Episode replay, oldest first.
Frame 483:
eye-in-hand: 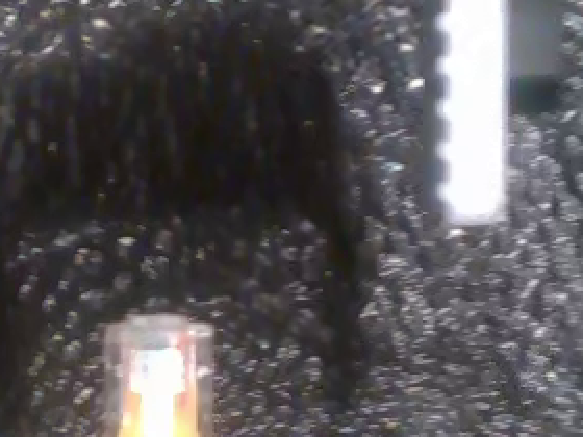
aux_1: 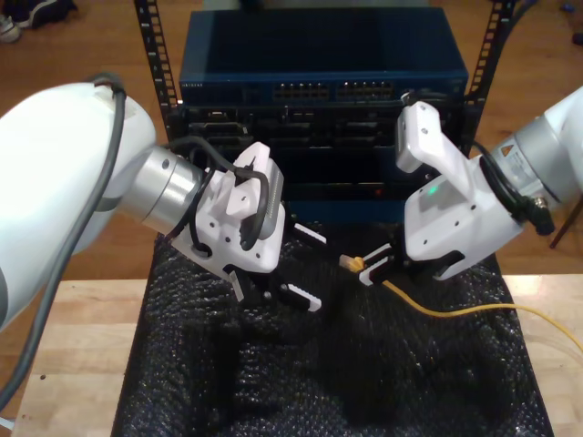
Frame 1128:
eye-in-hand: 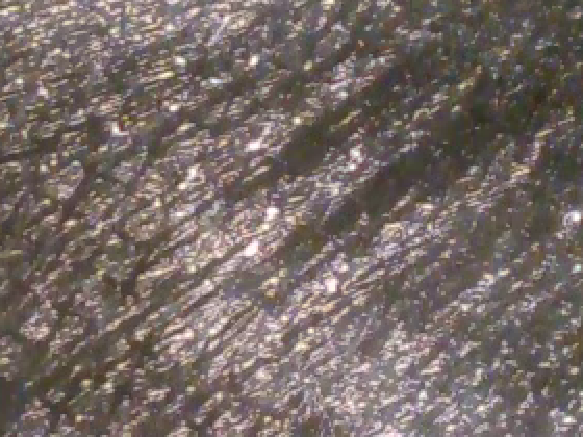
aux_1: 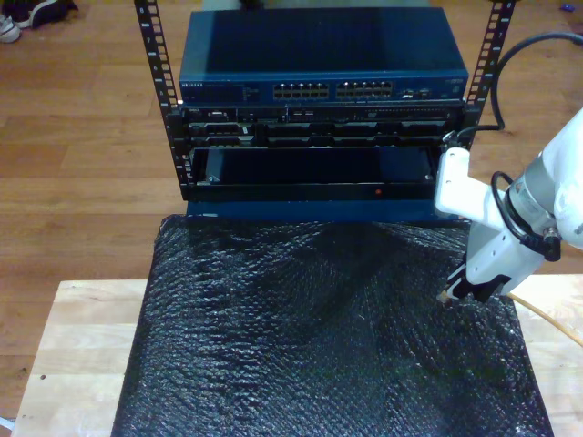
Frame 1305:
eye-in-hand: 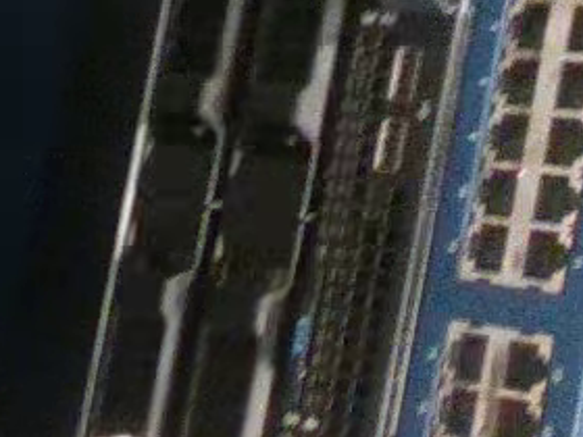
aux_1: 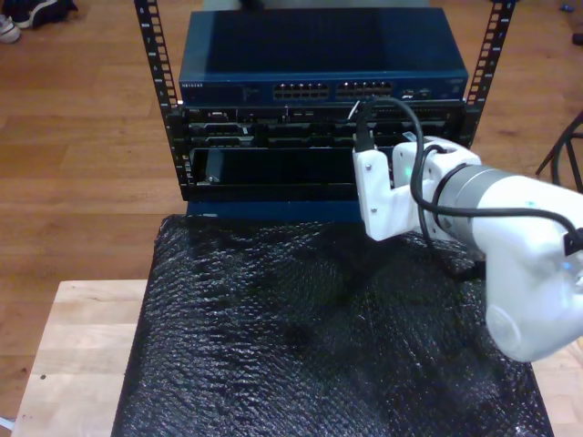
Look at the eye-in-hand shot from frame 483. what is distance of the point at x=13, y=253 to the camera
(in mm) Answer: 387 mm.
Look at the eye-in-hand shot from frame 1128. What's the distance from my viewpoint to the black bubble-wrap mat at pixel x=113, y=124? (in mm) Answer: 248 mm.
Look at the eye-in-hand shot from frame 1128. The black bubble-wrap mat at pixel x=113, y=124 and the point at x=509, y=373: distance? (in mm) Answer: 93 mm.
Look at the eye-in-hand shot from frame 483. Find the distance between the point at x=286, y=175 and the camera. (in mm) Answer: 393 mm.
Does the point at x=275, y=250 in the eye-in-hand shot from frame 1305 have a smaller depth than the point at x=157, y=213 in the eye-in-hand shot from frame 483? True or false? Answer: True.
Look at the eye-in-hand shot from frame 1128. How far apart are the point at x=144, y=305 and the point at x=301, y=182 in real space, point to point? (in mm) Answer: 39 mm.
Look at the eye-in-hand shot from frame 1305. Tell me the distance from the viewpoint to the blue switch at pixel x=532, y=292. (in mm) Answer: 316 mm.
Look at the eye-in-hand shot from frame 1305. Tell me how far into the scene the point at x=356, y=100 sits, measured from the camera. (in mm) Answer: 322 mm.
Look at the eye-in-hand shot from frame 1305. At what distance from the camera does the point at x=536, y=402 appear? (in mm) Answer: 313 mm.
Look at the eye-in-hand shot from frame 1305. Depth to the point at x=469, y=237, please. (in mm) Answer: 321 mm.
